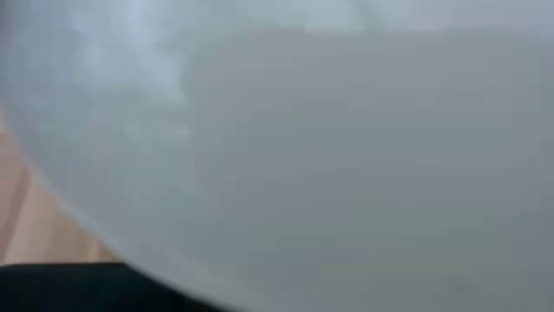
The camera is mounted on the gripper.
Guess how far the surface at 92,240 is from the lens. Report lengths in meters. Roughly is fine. 0.16 meters
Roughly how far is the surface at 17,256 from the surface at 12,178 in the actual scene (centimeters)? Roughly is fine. 5 centimeters
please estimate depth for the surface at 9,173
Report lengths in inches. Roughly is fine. 7 inches
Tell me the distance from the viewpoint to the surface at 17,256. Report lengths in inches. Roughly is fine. 6 inches
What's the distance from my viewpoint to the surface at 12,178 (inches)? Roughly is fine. 7 inches
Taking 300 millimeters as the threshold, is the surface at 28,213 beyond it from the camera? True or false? false
